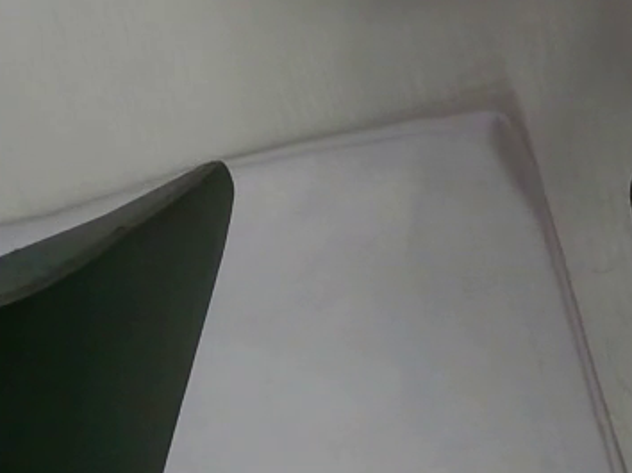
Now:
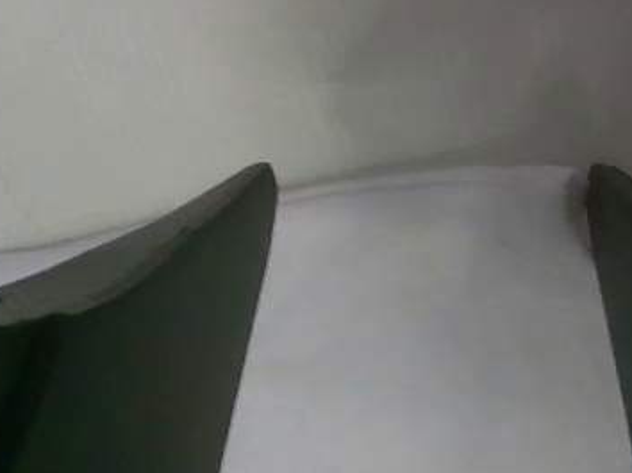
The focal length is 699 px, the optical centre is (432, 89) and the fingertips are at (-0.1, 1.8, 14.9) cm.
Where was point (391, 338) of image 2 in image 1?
[345, 288]
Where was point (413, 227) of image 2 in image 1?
[365, 180]
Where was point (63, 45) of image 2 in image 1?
[56, 32]
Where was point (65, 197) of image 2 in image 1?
[53, 172]
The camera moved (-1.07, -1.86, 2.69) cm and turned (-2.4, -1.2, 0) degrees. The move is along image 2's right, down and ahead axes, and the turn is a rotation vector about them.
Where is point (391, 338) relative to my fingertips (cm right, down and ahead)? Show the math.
Match in image 1: (345, 288)
Lens distortion: small
Without the rotation = (345, 288) rotated by (2.4, 1.2, 0) degrees = (361, 256)
Shift in y = 256 - 338 = -82 px
Pixels from centre = 256 - 89 = 167 px
Depth = (focal length * move down - pixels from centre * move ahead) / shift = (699 * (-1.86) - 167 * 2.69) / (-82) = (-1300.14 - 449.23) / (-82) = -1749.37 / (-82) = 21.3 cm
Right of the camera = (x - centre x) * depth / focal length = (391 - 432) * 21.3 / 699 = -1.2 cm
Down from the camera = (y - centre y) * depth / focal length = (338 - 89) * 21.3 / 699 = 7.6 cm
From the fingertips = (right, down, depth) - fingertips = (-1.2, 7.6, 21.3) - (-0.1, 1.8, 14.9) = (-1.1, 5.8, 6.4) cm
Between the fingers? no
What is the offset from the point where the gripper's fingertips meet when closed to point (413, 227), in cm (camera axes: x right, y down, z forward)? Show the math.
Match in image 1: (365, 180)
Lens distortion: small
Without the rotation = (365, 180) rotated by (2.4, 1.2, 0) degrees = (380, 150)
Shift in y = 150 - 227 = -77 px
Pixels from centre = 150 - 89 = 61 px
Depth = (focal length * move down - pixels from centre * move ahead) / shift = (699 * (-1.86) - 61 * 2.69) / (-77) = (-1300.14 - 164.09) / (-77) = -1464.23 / (-77) = 19.0 cm
Right of the camera = (x - centre x) * depth / focal length = (413 - 432) * 19.0 / 699 = -0.5 cm
Down from the camera = (y - centre y) * depth / focal length = (227 - 89) * 19.0 / 699 = 3.8 cm
From the fingertips = (right, down, depth) - fingertips = (-0.5, 3.8, 19.0) - (-0.1, 1.8, 14.9) = (-0.4, 2.0, 4.1) cm
Between the fingers? no
